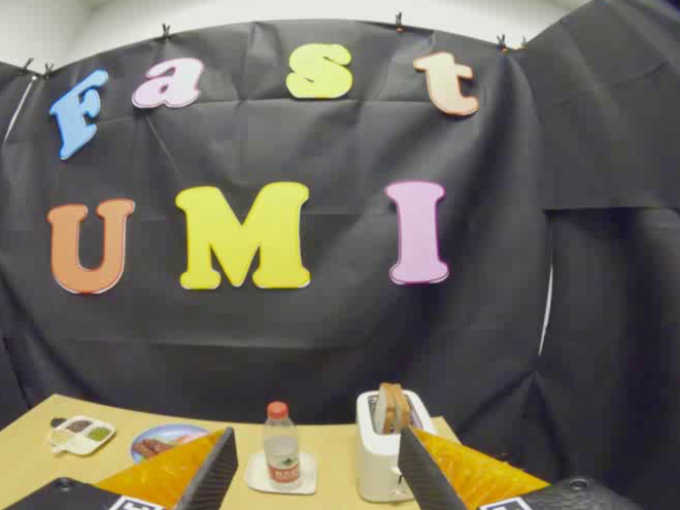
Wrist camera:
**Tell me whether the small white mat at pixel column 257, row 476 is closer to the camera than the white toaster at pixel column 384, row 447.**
no

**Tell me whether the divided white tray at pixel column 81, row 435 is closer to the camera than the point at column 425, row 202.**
yes

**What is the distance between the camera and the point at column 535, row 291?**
84.3 cm

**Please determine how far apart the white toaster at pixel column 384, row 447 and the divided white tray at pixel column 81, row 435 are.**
69.7 cm

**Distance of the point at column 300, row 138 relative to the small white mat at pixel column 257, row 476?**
92.4 cm

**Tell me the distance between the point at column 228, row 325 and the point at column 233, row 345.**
6.5 cm

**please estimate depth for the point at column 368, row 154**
86.2 cm

